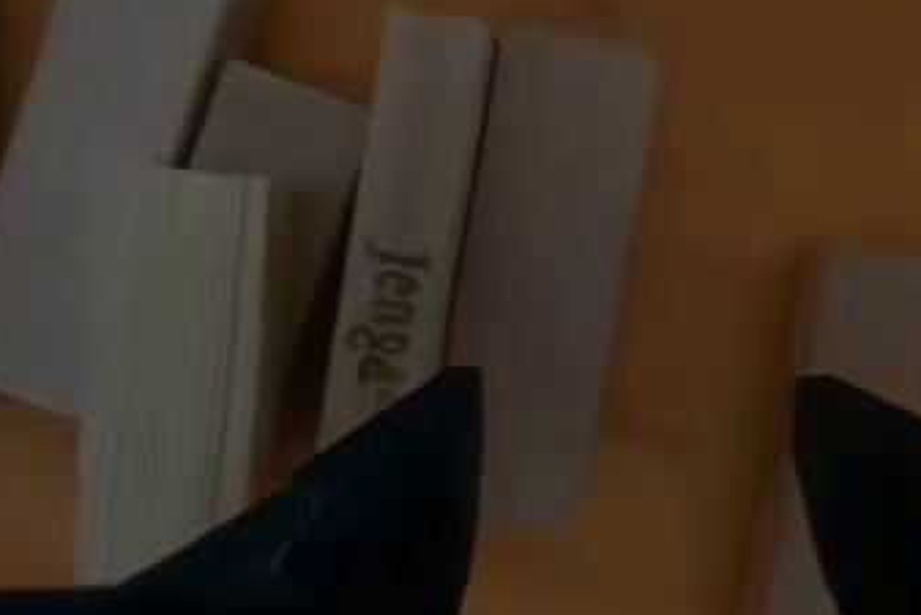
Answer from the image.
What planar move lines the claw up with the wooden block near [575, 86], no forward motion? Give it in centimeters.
Left by 0.9 centimeters, then up by 3.2 centimeters.
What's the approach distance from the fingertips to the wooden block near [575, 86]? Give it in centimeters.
3.8 centimeters.
